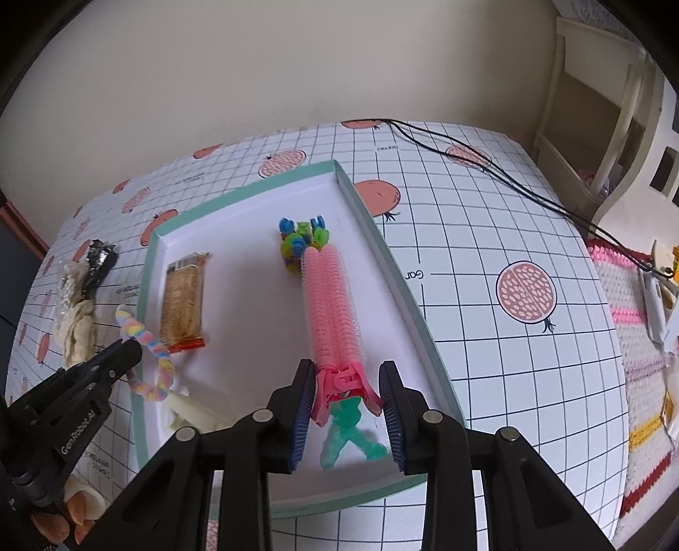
pixel (x=182, y=284) distance to camera ... 0.196 m
depth of pixel (x=181, y=245) ... 0.257 m
estimated depth of pixel (x=343, y=374) ... 0.111 m
distance camera to pixel (x=152, y=177) ... 0.389 m
pixel (x=339, y=218) depth value ... 0.245 m
camera-to-pixel (x=310, y=284) distance ... 0.148 m
